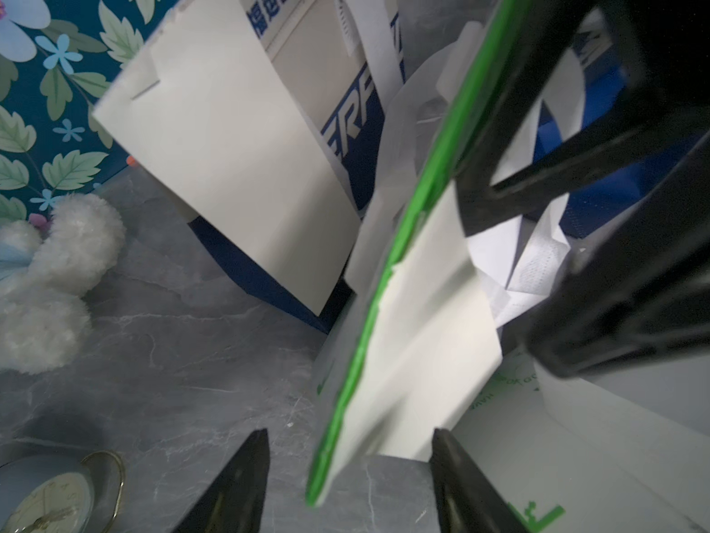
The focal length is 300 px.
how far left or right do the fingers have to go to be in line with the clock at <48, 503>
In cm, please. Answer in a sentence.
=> Seen from the wrist camera, the clock at <48, 503> is offset from the fingertips by 26.0 centimeters left.
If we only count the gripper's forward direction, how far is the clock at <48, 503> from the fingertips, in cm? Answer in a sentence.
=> The along-axis distance from the fingertips to the clock at <48, 503> works out to 8.4 centimeters.
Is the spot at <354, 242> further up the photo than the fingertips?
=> Yes.
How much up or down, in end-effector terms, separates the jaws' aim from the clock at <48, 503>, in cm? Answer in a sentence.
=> In the eye-in-hand camera, the up/down gap between the gripper's aim and the clock at <48, 503> is 18.9 centimeters down.
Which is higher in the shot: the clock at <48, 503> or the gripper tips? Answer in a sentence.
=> In the shot, the gripper tips appear higher than the clock at <48, 503>.
